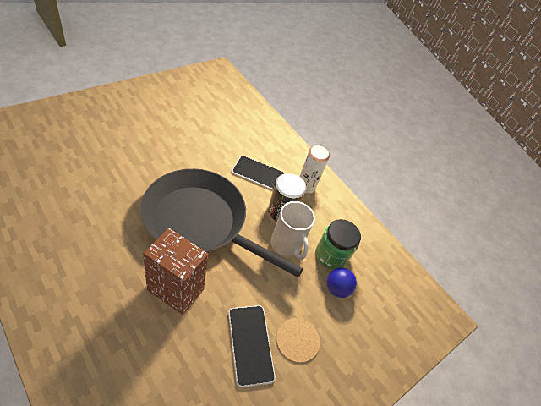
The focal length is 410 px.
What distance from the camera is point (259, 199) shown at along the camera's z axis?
1.047 meters

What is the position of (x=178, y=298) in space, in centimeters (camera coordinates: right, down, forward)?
(-17.5, 18.1, 77.5)

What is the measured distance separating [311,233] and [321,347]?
11.01 inches

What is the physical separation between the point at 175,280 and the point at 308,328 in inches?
12.16

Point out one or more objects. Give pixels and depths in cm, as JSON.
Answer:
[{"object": "ball", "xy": [341, 282], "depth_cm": 87.1}, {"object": "mug", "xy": [292, 237], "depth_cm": 89.3}, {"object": "phone", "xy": [256, 172], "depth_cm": 109.1}, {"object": "coaster", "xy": [297, 340], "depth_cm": 83.5}]

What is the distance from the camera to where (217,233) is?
955mm

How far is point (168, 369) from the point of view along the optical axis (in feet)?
2.492

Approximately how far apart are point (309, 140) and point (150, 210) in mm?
1617

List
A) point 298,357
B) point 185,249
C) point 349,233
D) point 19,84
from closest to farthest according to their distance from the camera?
point 185,249 < point 298,357 < point 349,233 < point 19,84

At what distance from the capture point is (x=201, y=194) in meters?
1.017

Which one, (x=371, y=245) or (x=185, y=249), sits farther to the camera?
(x=371, y=245)

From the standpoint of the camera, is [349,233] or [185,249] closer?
[185,249]

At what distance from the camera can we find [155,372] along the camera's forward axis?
29.60 inches

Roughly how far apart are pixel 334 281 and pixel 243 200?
0.286 m

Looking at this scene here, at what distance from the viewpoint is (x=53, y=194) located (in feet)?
3.085

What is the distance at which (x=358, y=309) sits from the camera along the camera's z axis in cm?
90.8

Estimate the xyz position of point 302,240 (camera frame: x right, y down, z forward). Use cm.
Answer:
(7.1, 8.5, 91.3)

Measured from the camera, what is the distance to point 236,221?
97.2cm
